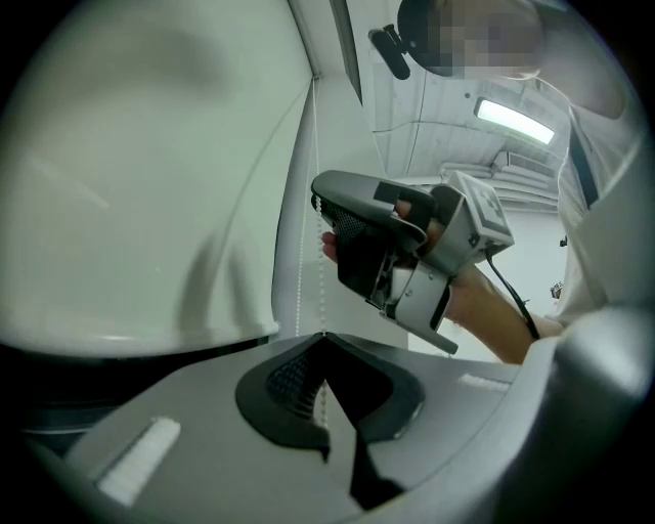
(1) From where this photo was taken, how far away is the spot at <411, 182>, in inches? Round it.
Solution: Looks like 60 in.
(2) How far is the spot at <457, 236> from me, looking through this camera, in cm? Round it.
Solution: It's 9 cm away.
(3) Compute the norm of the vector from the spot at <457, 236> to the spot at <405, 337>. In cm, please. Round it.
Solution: About 18 cm apart.
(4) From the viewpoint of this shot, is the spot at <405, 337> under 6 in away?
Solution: no
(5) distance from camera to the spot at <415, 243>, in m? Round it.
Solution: Roughly 0.11 m.
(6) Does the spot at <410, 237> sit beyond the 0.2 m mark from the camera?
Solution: no
